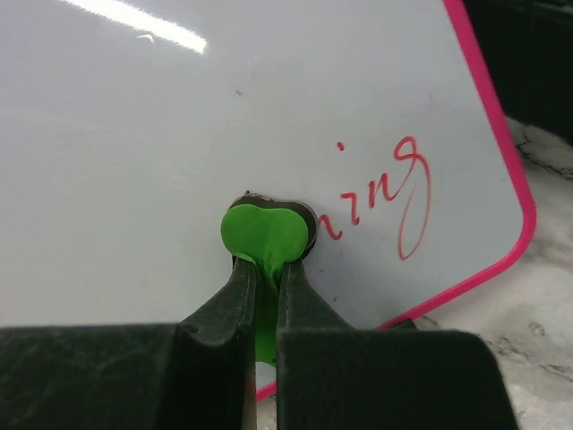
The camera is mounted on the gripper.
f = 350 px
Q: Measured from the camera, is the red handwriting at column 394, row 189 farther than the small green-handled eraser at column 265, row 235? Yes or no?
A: Yes
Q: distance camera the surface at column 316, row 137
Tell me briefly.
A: About 14.3 cm from the camera.
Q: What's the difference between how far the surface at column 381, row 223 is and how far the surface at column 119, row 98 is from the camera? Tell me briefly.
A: 2.3 cm, approximately.
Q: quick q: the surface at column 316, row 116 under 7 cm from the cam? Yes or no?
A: No
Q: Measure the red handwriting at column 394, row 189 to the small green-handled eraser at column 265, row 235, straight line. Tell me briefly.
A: It's about 6.1 cm.
